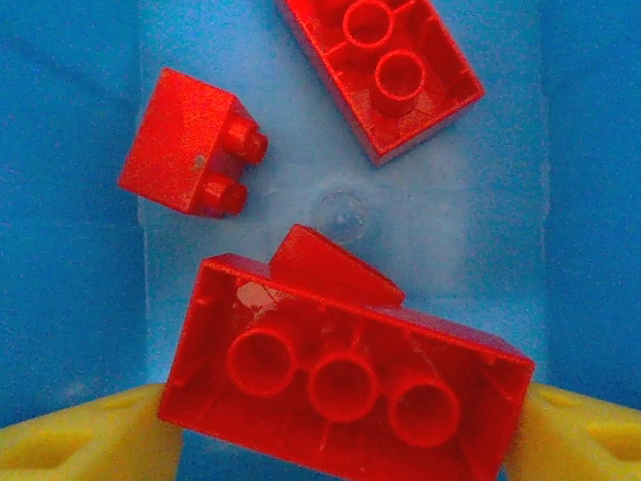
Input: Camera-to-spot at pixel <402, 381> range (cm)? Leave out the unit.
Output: 8
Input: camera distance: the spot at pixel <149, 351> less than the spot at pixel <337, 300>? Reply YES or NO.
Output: NO
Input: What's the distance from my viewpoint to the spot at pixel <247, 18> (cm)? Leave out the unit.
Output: 13
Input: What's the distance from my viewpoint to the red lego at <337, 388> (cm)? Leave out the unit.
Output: 8
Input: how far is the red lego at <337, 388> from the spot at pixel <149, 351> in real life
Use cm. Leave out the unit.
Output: 8
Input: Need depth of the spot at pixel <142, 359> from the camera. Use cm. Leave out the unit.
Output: 13
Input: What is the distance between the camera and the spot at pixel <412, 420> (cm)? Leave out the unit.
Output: 8
